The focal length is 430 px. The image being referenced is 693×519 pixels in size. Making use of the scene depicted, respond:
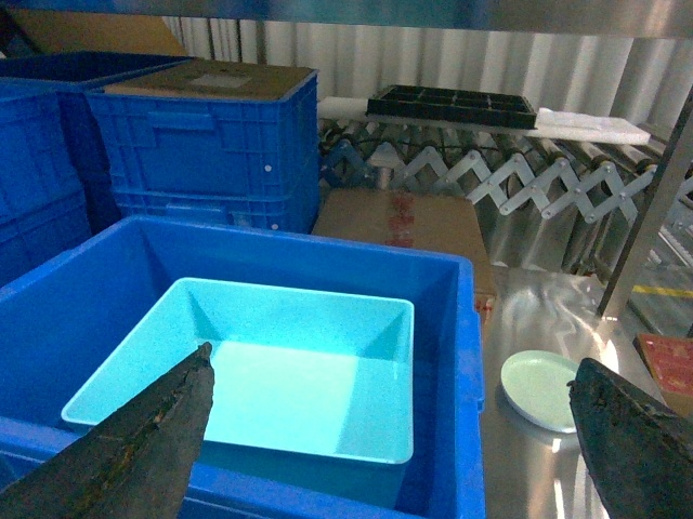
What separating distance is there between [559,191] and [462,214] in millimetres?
323

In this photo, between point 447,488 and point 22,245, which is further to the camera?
point 22,245

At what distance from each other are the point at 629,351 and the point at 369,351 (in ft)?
2.194

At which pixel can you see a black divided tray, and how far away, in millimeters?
(450,105), 1237 millimeters

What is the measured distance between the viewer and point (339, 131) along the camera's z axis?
1.271m

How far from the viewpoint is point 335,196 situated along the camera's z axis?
112.1 centimetres

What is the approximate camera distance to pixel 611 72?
1.530 meters

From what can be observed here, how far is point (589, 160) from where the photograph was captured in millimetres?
1149

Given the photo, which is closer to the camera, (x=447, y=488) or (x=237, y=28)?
(x=447, y=488)

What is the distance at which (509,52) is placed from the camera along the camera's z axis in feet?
5.268

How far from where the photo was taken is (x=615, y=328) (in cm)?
99.7

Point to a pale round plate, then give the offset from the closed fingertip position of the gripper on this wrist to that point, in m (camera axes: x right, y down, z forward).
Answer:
(540,389), offset (0.359, 0.213, 0.739)

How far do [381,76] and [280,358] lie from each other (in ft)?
4.795

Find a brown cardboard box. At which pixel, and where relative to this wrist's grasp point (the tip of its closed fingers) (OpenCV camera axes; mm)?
(402, 222), offset (110, -131, 915)

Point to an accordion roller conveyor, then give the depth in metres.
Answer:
(487, 180), 1.156 metres

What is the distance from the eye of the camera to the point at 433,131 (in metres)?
1.250

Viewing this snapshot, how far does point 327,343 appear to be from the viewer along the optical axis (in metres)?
0.610

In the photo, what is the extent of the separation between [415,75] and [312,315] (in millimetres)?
1424

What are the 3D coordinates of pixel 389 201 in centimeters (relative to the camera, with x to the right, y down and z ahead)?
(9.7, -17.0, 110.6)

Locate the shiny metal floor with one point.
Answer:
[540,315]

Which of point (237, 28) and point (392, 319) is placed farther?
point (237, 28)

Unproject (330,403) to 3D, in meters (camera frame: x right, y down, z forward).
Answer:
(-0.026, 0.171, 0.547)

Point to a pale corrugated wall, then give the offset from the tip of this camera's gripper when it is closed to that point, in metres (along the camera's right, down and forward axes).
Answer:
[432, 54], offset (0.301, -0.838, 1.544)
